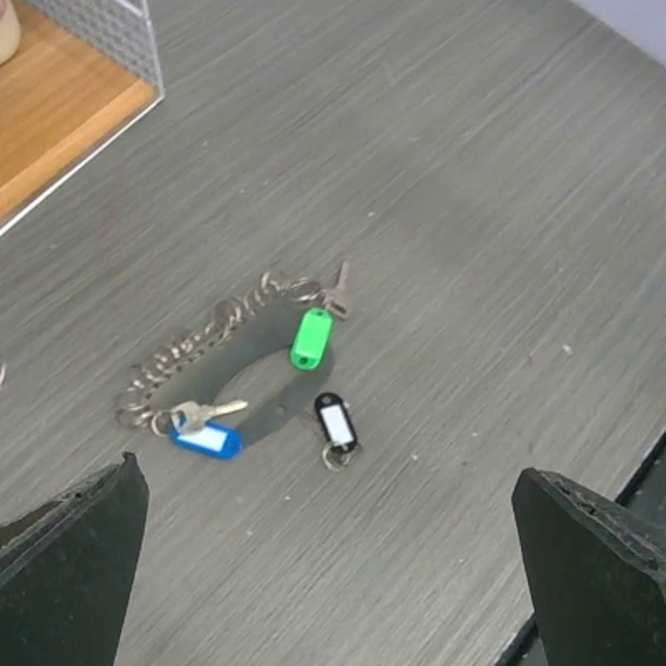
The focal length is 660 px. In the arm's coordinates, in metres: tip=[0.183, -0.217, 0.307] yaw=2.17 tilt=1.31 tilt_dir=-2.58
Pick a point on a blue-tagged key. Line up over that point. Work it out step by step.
Blue-tagged key: at (220, 442)
Spot straight below the gripper: (283, 624)
Error right in the image ≈ -0.047 m
Error up in the image ≈ 0.117 m
Image right, in the arm's axes = (cos(yaw), sin(yaw)) = (cos(2.17), sin(2.17)) = (-0.564, 0.826)
Image up, in the arm's axes = (-sin(yaw), cos(yaw)) = (-0.826, -0.564)
Move = error right · image right + error up · image up = -0.047 · (-0.564, 0.826) + 0.117 · (-0.826, -0.564) = (-0.070, -0.105) m
New position = tip + move = (0.183, -0.217) + (-0.070, -0.105) = (0.113, -0.322) m
Length of the move = √((-0.070)² + (-0.105)²) = 0.126 m
Lined up to begin with (within 0.02 m)? 0.126 ≥ 0.02, so no
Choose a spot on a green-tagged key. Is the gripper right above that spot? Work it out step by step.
Green-tagged key: at (317, 325)
Spot straight below the gripper: (283, 624)
Error right in the image ≈ 0.017 m
Error up in the image ≈ 0.208 m
Image right, in the arm's axes = (cos(yaw), sin(yaw)) = (cos(2.17), sin(2.17)) = (-0.564, 0.826)
Image up, in the arm's axes = (-sin(yaw), cos(yaw)) = (-0.826, -0.564)
Move = error right · image right + error up · image up = 0.017 · (-0.564, 0.826) + 0.208 · (-0.826, -0.564) = (-0.181, -0.103) m
New position = tip + move = (0.183, -0.217) + (-0.181, -0.103) = (0.002, -0.320) m
Length of the move = √((-0.181)² + (-0.103)²) = 0.208 m
Lined up (within 0.02 m)? 0.208 ≥ 0.02, so no
